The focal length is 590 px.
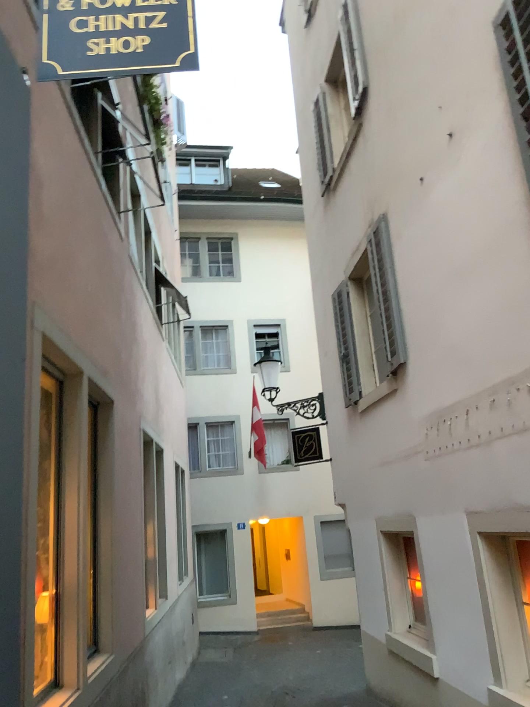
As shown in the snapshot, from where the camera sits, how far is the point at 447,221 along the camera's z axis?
4.48m

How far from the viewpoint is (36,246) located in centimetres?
336

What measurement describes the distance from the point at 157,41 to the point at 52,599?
11.0 feet

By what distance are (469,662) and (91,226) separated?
177 inches

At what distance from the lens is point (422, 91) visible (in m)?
4.96

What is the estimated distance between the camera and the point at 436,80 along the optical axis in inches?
183

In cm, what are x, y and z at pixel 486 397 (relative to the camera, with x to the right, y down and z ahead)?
(151, 35, 401)

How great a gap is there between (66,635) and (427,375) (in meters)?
3.29

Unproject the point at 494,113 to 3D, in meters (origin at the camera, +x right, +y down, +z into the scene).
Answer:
(1.45, -1.47, 3.72)

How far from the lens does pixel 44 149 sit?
359 centimetres

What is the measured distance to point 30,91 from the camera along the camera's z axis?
3.44 meters

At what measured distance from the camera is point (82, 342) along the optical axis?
14.3 ft

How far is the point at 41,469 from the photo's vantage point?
13.0 feet

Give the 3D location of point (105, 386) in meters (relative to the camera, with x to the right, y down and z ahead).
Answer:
(-1.31, 0.34, 4.87)

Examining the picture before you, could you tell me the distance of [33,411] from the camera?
278cm

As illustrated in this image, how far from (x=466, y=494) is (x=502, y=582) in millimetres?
634
